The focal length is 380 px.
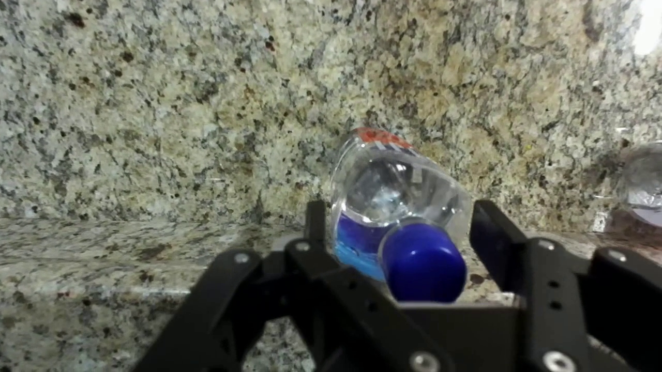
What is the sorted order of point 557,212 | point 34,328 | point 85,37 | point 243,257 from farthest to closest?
1. point 557,212
2. point 85,37
3. point 34,328
4. point 243,257

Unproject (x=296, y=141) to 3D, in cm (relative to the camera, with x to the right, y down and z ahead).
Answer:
(-2.9, -3.7, 30.4)

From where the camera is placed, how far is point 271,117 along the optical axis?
0.978ft

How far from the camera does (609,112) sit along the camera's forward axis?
304 mm

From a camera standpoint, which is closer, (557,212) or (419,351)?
(419,351)

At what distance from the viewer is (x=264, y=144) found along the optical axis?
0.997ft

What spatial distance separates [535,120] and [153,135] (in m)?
0.304

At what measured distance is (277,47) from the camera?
11.17 inches

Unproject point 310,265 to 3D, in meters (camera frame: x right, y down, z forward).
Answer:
(-0.007, 0.023, 0.113)

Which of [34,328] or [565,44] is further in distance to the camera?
[565,44]

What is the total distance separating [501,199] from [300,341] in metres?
0.207

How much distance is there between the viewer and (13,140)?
298 mm

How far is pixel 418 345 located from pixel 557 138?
0.973 feet

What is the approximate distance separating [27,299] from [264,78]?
20.2cm

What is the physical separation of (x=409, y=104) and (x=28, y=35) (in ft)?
0.941

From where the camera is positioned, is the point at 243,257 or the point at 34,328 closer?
the point at 243,257

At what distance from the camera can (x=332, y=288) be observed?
0.309 feet

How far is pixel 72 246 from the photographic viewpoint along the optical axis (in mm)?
262

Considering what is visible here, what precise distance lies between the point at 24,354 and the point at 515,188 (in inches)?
14.16

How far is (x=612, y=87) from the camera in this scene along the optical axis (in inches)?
11.76

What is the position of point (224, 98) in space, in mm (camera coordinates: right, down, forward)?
(-84, -68, 293)

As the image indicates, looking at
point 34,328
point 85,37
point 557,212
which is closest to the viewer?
point 34,328

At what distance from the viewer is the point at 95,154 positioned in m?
0.303
